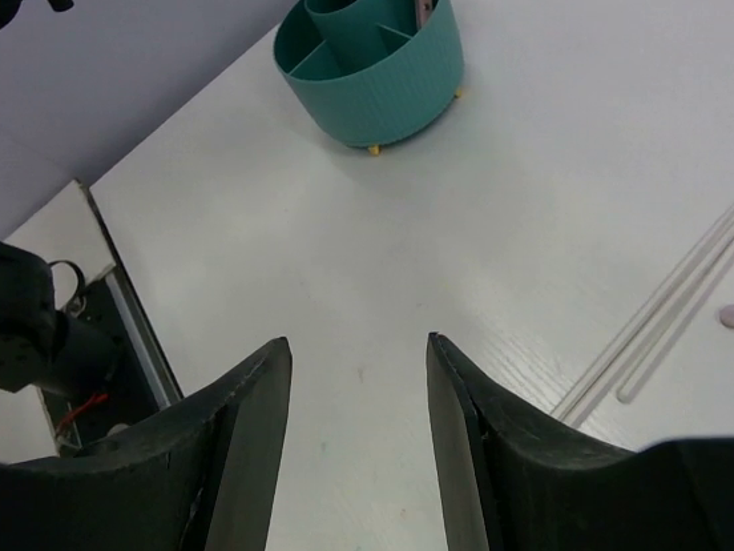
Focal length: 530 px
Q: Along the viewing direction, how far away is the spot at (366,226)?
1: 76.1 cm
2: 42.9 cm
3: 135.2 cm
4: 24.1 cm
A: 2: 42.9 cm
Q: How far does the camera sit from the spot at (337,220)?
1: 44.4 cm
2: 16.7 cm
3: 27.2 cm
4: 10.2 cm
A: 1: 44.4 cm
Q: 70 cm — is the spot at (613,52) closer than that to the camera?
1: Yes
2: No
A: 1: Yes
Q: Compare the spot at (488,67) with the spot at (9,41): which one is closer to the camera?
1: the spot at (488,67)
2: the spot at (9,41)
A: 1: the spot at (488,67)
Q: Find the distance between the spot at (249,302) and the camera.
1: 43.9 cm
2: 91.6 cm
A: 1: 43.9 cm
